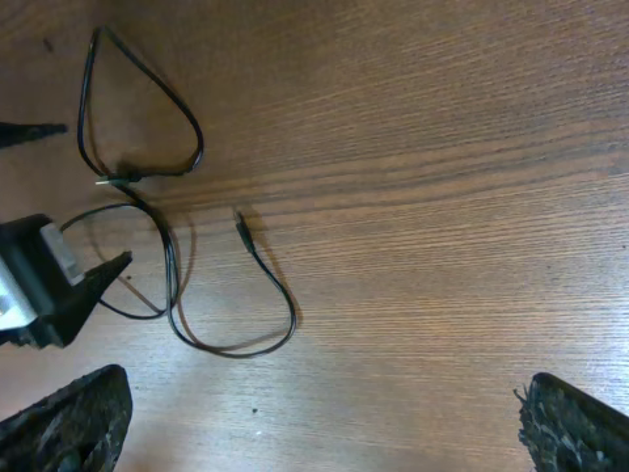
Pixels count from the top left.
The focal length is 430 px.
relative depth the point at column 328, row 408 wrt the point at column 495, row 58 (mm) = 114
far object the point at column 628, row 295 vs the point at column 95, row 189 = point at column 95, row 189
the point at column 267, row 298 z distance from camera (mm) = 306
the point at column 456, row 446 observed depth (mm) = 285
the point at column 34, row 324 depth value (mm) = 253
